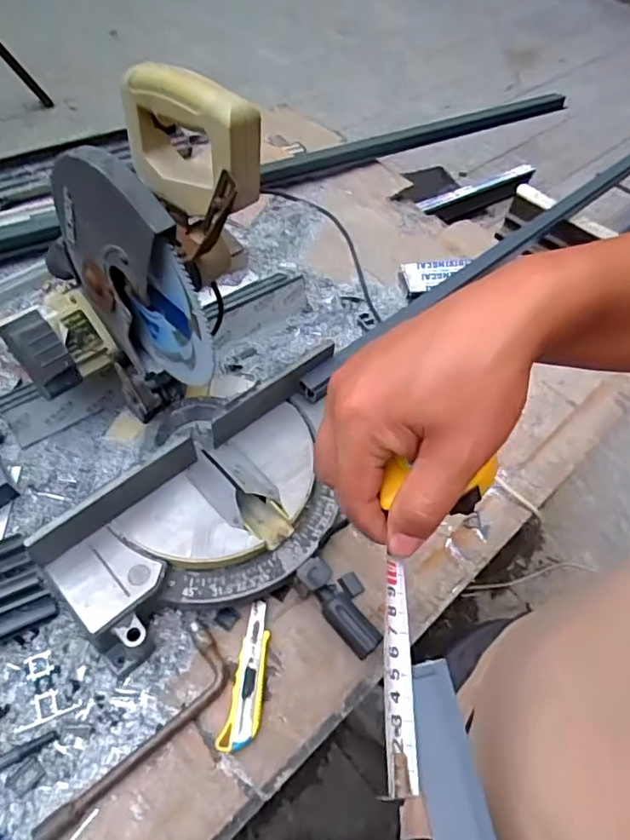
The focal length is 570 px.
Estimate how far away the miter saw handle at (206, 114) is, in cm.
55.0
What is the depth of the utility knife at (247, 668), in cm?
68.6
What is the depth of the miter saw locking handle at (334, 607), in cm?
72.1
